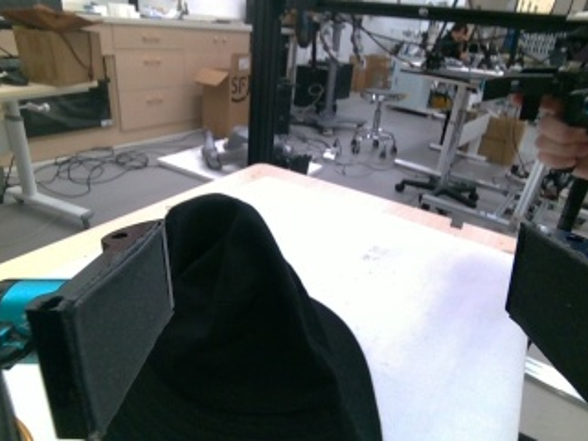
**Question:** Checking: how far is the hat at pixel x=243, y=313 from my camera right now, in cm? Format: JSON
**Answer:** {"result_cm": 28.1}

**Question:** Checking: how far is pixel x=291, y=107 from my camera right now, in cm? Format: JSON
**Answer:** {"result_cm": 371.7}

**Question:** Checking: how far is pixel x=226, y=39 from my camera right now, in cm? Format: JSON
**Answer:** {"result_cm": 339.3}

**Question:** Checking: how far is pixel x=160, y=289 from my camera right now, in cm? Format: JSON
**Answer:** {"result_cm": 8.3}

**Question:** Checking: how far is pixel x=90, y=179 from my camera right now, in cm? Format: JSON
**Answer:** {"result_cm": 233.8}

